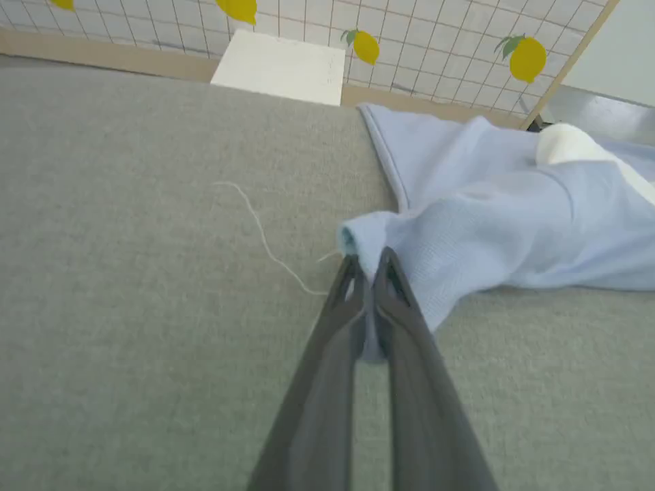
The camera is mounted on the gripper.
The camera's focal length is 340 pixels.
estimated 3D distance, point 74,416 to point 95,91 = 8.1 inches
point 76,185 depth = 7.1 inches
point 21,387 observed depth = 5.1 inches
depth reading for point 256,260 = 6.5 inches
